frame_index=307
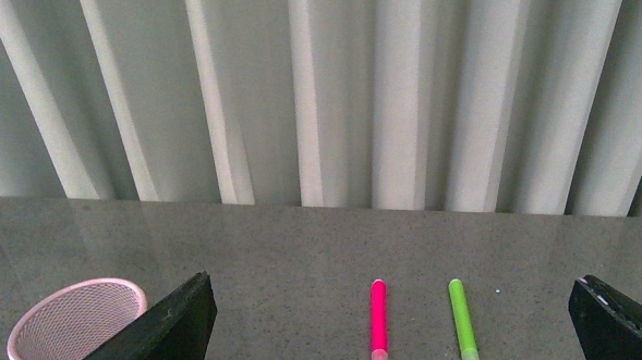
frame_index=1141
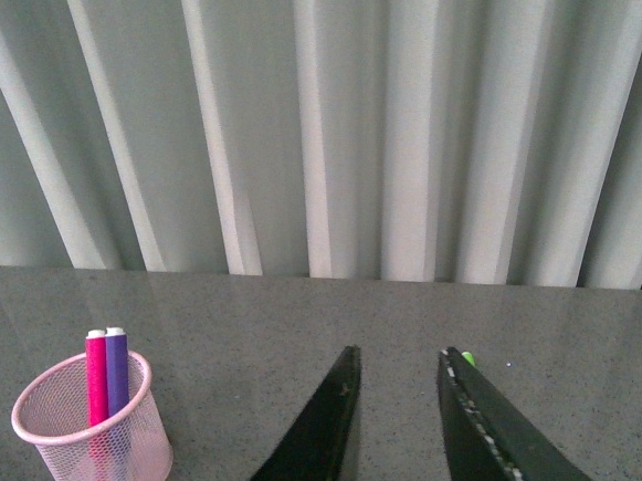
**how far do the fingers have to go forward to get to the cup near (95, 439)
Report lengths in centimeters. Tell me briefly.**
Something like 11.7 cm.

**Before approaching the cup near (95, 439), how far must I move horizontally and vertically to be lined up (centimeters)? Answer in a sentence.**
That's 18.2 cm to the left and 18.1 cm down.

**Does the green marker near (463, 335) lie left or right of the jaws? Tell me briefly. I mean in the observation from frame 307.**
Right, as far as I can tell.

